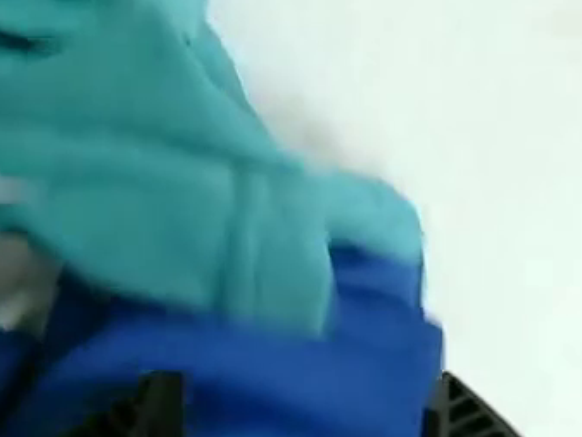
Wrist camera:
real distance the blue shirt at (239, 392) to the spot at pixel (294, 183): 4.9 cm.
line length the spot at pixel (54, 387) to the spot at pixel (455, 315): 10.7 cm.
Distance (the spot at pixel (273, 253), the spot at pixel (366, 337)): 3.5 cm.
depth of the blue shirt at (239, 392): 17.7 cm.
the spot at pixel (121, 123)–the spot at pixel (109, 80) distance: 1.1 cm.
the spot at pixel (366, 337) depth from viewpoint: 19.0 cm.
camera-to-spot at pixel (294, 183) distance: 17.4 cm.
